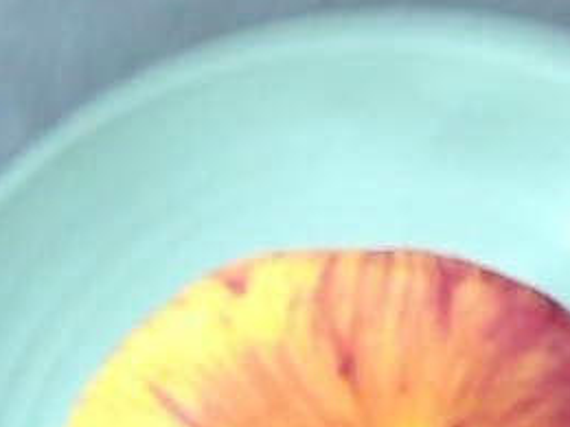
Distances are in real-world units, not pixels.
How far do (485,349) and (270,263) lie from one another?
0.078 feet

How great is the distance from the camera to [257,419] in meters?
0.095

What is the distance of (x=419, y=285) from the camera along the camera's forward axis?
3.91 inches

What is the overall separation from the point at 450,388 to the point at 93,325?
0.145m

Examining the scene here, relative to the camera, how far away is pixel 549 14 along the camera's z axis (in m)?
0.247

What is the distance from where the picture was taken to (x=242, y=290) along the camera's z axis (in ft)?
0.335

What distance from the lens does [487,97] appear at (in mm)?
229

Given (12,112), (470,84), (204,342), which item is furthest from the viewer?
(12,112)

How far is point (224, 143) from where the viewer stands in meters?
0.240

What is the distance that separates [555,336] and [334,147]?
0.459ft

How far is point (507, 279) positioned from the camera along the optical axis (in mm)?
101

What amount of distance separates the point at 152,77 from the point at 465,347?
0.168 m

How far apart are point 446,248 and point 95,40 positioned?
10.5 cm

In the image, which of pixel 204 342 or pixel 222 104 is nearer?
pixel 204 342

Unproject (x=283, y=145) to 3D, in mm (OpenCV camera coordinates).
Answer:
(0, -16, 237)

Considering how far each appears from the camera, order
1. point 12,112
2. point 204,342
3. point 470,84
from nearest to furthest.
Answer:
point 204,342 < point 470,84 < point 12,112

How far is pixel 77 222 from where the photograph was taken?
0.238 metres

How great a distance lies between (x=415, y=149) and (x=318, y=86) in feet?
0.094

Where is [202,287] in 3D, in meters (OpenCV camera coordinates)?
(-0.009, 0.008, 0.104)

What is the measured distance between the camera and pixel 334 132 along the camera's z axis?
236 millimetres

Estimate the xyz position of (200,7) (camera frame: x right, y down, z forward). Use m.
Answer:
(-0.021, -0.052, 0.260)
